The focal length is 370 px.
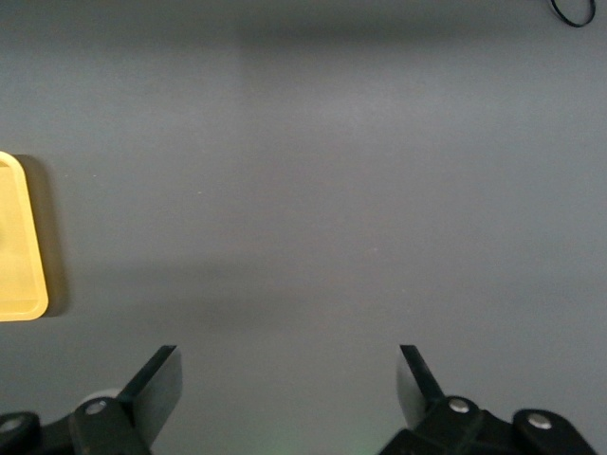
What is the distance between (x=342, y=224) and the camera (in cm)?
58.8

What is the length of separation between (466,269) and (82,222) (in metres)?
0.628

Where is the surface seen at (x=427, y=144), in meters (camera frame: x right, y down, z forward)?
(0.187, -0.131, 0.566)

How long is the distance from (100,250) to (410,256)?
504 mm

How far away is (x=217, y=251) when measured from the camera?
1.948ft

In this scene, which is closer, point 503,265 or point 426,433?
point 426,433

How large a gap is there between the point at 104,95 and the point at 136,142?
0.263 ft

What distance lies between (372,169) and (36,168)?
520 millimetres

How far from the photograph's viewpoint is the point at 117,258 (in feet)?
1.945

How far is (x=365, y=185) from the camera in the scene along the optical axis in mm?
577

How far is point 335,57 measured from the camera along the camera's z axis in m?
0.538

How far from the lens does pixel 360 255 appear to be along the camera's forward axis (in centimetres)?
60.0

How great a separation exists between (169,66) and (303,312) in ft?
1.425

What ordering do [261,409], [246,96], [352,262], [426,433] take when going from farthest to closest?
[261,409] → [352,262] → [246,96] → [426,433]

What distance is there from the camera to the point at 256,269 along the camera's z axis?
601mm

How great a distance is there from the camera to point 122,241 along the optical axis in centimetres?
58.8

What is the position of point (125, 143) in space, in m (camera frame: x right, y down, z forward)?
(-0.275, -0.130, 0.557)

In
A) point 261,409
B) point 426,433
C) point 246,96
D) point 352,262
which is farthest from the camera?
point 261,409

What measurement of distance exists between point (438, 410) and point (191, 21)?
1.917ft

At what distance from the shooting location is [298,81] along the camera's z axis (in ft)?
1.784

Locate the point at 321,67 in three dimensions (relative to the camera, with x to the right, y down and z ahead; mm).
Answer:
(22, -238, 540)

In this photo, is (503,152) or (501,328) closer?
(503,152)

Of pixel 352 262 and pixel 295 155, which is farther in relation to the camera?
pixel 352 262
